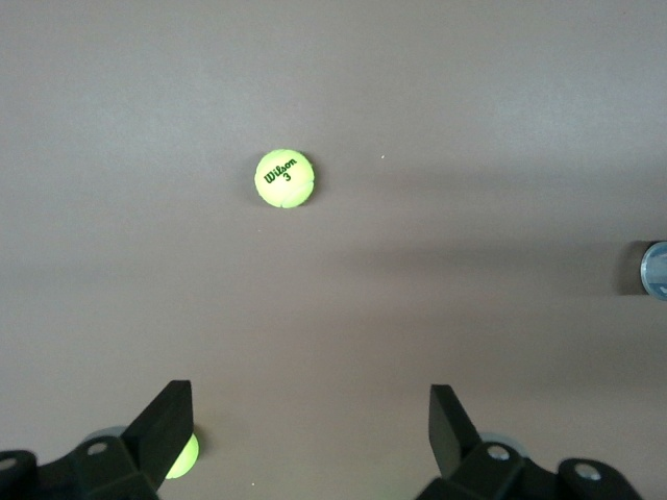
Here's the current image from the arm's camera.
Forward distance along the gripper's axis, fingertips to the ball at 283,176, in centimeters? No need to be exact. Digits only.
30
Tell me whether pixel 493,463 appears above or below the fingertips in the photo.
below
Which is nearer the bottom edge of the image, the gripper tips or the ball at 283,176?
the gripper tips
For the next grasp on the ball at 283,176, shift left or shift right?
left
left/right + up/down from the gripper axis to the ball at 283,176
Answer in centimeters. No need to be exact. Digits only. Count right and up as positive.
[-5, 12]
